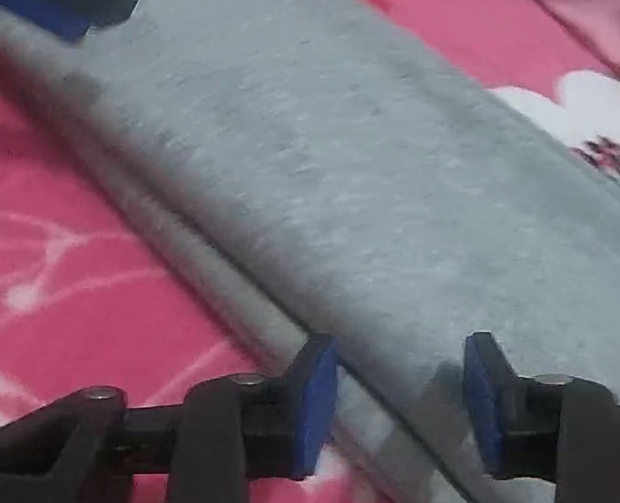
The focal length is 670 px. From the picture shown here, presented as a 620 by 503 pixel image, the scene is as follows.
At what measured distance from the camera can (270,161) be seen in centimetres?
24.1

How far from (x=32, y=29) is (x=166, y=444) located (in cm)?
18.4

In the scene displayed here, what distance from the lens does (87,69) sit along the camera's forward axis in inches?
9.13

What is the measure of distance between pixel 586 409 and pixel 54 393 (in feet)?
0.431

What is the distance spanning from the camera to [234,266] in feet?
0.671

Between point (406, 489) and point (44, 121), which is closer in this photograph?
point (406, 489)

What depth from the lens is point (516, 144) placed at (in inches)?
11.88

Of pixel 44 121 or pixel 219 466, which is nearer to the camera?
pixel 219 466

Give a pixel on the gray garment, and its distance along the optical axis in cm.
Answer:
[265, 111], 25.8 cm

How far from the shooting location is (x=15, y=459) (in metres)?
0.080

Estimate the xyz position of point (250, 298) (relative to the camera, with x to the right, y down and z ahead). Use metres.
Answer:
(-0.017, 0.014, 0.197)

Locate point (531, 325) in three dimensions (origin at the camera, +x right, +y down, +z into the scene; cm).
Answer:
(7.9, 2.8, 23.7)

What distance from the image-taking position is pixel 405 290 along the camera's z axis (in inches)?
8.69

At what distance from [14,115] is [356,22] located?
0.586 feet

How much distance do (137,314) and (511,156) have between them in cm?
18.8

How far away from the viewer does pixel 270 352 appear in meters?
0.190

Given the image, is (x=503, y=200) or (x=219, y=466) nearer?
(x=219, y=466)

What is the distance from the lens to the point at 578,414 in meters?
0.085
